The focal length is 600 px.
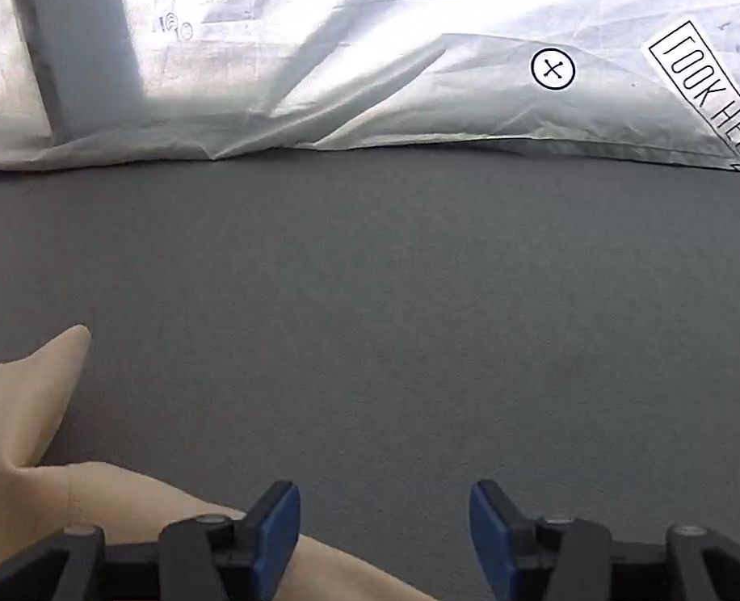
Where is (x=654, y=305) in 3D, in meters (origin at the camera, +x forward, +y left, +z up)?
(0.255, -0.130, -0.001)

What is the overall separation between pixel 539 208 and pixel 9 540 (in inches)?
11.23

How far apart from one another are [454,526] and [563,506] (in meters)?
0.038

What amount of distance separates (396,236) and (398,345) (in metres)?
0.075

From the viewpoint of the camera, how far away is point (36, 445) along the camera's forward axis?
0.165 meters

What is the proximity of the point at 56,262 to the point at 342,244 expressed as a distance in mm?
158

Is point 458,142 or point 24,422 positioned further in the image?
point 458,142

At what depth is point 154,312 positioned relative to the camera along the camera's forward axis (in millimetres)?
264

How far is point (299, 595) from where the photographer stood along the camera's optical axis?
4.92 inches

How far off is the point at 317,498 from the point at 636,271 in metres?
0.187

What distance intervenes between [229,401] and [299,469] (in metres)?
0.042

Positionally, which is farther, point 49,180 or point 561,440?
point 49,180

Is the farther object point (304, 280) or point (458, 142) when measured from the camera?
point (458, 142)

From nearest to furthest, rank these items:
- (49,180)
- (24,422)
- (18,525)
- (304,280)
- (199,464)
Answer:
(18,525) → (24,422) → (199,464) → (304,280) → (49,180)

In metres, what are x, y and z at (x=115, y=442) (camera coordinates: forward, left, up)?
(0.210, 0.097, -0.053)

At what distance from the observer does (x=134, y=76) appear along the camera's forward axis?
370 mm

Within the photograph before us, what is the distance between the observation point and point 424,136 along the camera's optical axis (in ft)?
1.180

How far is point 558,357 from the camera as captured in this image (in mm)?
234

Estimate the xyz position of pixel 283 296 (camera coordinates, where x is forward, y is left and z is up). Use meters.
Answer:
(0.267, 0.039, 0.002)

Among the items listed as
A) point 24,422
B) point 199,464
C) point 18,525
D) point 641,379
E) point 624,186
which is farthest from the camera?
point 624,186

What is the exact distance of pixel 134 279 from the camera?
0.930 feet

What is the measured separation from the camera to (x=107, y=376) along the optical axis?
23.6 centimetres

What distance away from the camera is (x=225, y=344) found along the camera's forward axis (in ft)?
0.809
